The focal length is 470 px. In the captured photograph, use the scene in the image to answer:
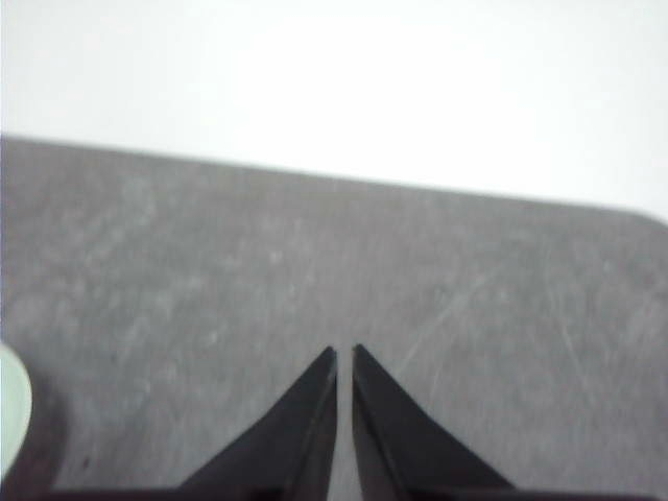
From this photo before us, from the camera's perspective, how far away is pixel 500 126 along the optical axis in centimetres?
67.1

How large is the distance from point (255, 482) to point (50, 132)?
2.559 feet

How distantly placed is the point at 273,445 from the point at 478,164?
0.677 meters

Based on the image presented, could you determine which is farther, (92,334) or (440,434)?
(92,334)

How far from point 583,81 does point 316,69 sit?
36.1 cm

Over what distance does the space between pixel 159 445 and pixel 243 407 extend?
2.07 inches

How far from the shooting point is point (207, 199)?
0.579m

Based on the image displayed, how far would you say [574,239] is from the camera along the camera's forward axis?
23.97 inches

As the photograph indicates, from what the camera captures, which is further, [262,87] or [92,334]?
[262,87]

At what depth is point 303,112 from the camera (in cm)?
67.0

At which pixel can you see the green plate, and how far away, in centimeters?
[12,412], 25.6 centimeters

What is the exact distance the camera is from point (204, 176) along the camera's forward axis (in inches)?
25.51

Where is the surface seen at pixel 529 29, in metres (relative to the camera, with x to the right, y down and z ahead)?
(0.241, -0.282, 0.608)

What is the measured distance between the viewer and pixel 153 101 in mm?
669

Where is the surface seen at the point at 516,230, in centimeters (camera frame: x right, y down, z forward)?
(22.7, -2.5, 61.5)

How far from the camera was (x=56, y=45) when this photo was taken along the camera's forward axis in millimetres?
636

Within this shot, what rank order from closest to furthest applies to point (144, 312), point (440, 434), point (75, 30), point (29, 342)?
1. point (440, 434)
2. point (29, 342)
3. point (144, 312)
4. point (75, 30)

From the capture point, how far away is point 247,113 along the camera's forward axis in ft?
2.207
